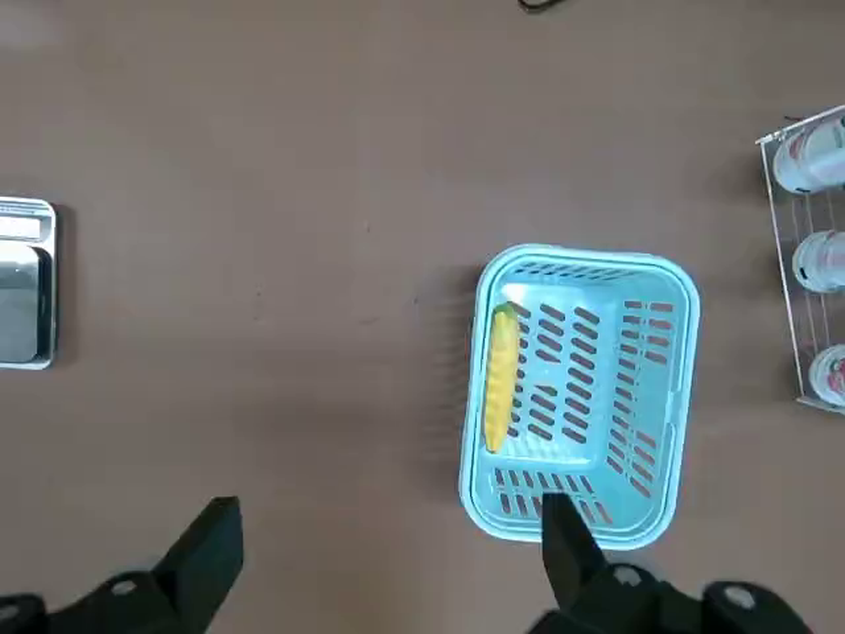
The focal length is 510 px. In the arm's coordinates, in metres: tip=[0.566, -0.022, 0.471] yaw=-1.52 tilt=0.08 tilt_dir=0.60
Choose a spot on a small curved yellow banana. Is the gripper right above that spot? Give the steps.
Small curved yellow banana: at (503, 355)
Spot straight below the gripper: (435, 346)
Error right in the picture ≈ 0.077 m
Error up in the picture ≈ -0.007 m
Picture right, in the arm's axes = (cos(yaw), sin(yaw)) = (cos(-1.52), sin(-1.52)) = (0.051, -0.999)
Picture up, in the arm's axes = (-sin(yaw), cos(yaw)) = (0.999, 0.051)
Move = error right · picture right + error up · picture up = 0.077 · (0.051, -0.999) + (-0.007) · (0.999, 0.051) = (-0.003, -0.077) m
New position = tip + move = (0.566, -0.022) + (-0.003, -0.077) = (0.563, -0.099) m
Distance to move = √((-0.003)² + (-0.077)²) = 0.077 m
Lined up (within 0.02 m)? 0.077 ≥ 0.02, so no
